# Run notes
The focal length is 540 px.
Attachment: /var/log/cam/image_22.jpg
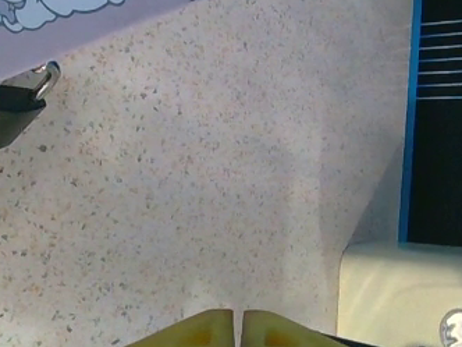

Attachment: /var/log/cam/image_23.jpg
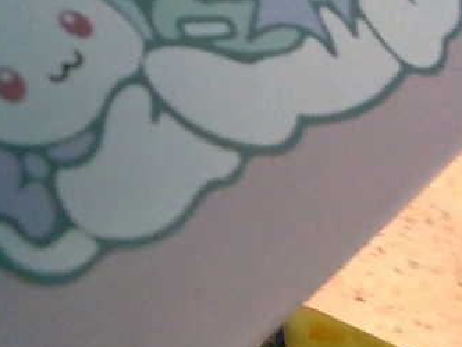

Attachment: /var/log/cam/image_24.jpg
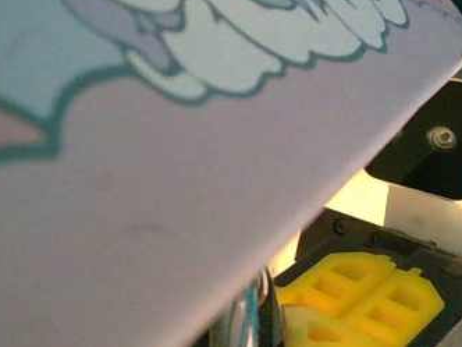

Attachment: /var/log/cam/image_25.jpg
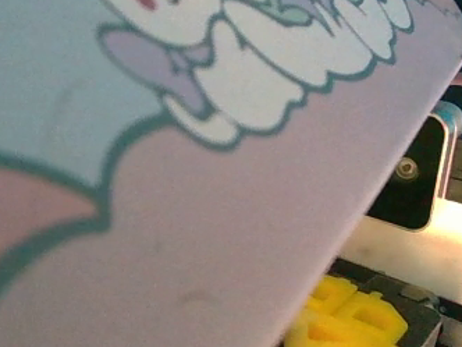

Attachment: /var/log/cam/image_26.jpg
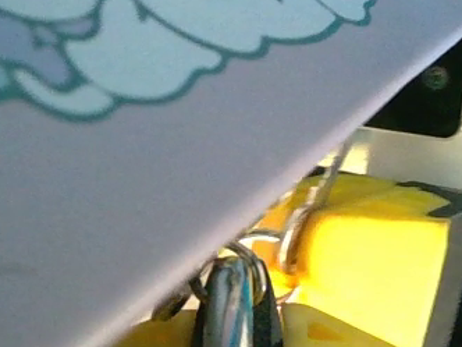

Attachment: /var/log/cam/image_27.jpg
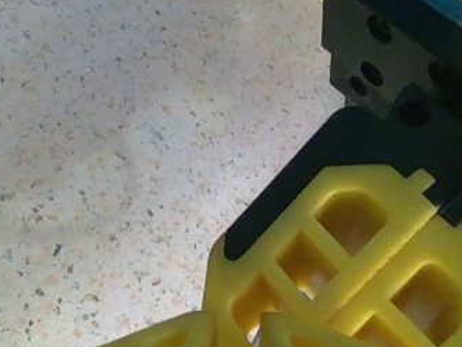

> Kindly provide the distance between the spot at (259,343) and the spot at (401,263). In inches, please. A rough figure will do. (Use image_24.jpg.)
4 inches
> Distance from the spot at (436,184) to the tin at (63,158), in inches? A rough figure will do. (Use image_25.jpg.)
6 inches
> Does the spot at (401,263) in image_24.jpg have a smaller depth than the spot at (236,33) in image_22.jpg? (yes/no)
Yes
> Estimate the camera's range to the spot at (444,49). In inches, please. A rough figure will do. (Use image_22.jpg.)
30 inches
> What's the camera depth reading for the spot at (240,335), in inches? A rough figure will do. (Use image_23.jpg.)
2 inches
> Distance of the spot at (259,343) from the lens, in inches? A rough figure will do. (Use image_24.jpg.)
3 inches
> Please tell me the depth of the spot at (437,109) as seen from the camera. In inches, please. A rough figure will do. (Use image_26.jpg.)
7 inches
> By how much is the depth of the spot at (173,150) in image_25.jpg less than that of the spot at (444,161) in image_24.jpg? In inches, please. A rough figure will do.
4 inches
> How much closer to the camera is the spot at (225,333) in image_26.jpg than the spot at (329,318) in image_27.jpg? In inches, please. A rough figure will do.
1 inch
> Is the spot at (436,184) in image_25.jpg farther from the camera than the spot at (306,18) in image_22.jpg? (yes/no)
No
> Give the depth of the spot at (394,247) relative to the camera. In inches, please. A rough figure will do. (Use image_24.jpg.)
7 inches
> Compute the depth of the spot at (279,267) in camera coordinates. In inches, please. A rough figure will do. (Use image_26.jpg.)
5 inches
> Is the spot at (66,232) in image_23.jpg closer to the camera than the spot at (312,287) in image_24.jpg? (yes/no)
Yes
